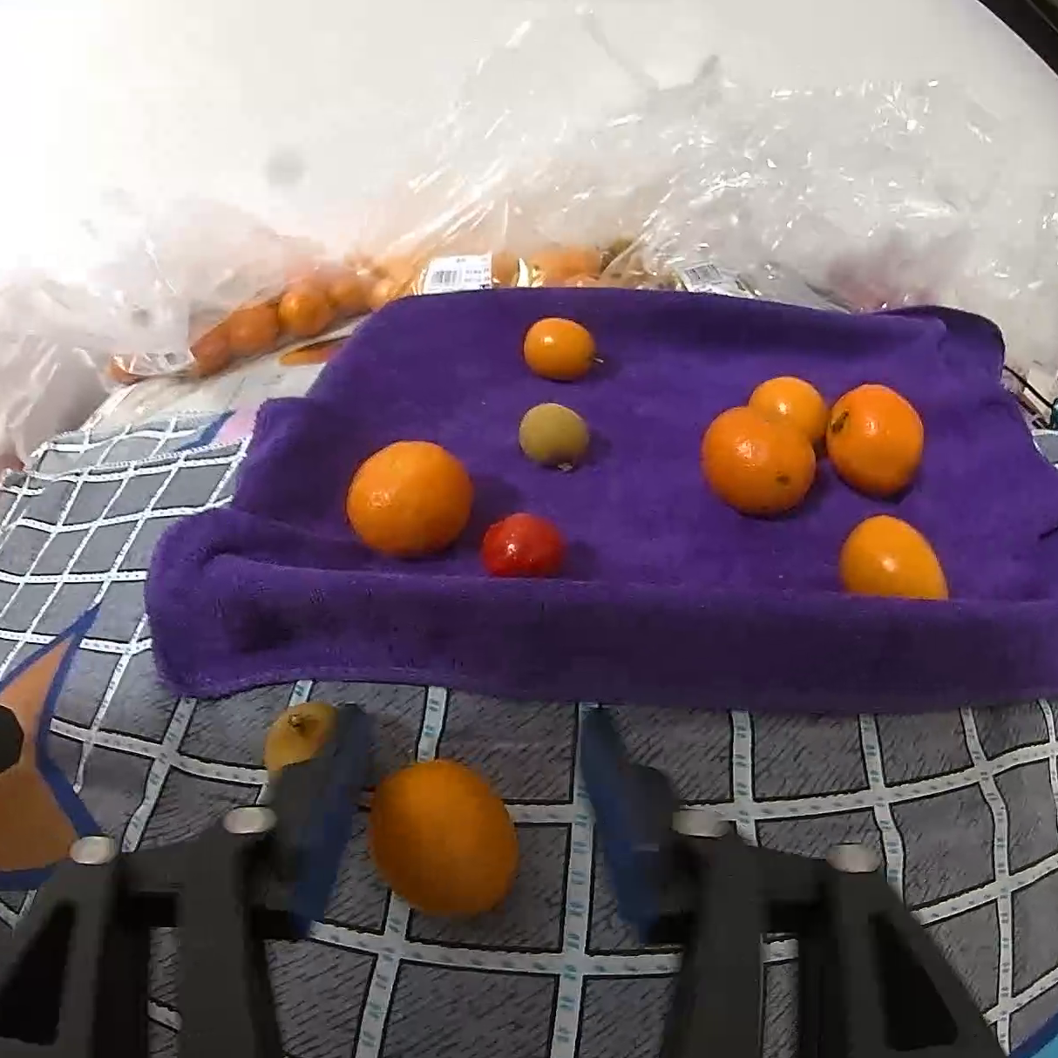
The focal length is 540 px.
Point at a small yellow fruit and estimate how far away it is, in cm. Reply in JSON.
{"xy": [298, 729], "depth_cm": 12.7}
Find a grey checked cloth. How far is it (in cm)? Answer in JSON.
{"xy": [854, 818], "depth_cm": 10.4}
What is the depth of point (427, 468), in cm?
16.6
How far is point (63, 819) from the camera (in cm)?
12.6
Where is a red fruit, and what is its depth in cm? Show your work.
Position in the image: (520, 545)
Endpoints: (481, 545), (564, 545)
Span in pixels = 564 - 481 = 83 px
Actual span ≈ 2.4 cm
Distance from the camera = focal length · actual span / span in pixels = 540 · 2.4 / 83 = 15.6 cm
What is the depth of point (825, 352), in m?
0.224
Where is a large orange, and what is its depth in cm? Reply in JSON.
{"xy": [409, 498], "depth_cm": 16.3}
